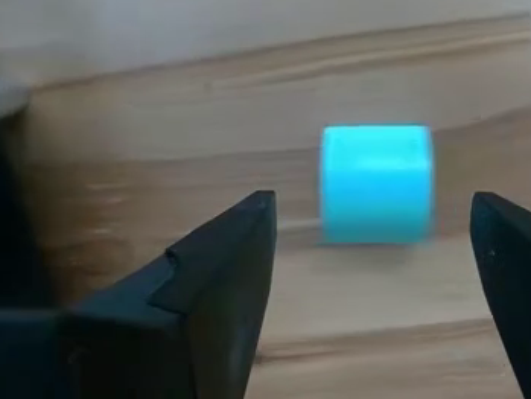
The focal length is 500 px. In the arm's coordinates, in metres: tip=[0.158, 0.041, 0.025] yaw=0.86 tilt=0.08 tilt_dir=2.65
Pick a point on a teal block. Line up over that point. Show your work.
Teal block: pixel (378, 181)
Going straight down, the gripper lands at: (378, 181)
Error right in the image ≈ 0.001 m
Error up in the image ≈ -0.001 m
Image right, in the arm's axes = (cos(yaw), sin(yaw)) = (cos(0.86), sin(0.86)) = (0.652, 0.758)
Image up, in the arm's axes = (-sin(yaw), cos(yaw)) = (-0.758, 0.652)
Move = error right × image right + error up × image up = 0.001 × (0.652, 0.758) + (-0.001) × (-0.758, 0.652) = (0.001, 0.000) m
New position = tip + move = (0.158, 0.041) + (0.001, 0.000) = (0.159, 0.041) m
Distance to move = √(0.001² + 0.000²) = 0.001 m
Lined up already (within 0.02 m)? 0.001 < 0.02, so yes
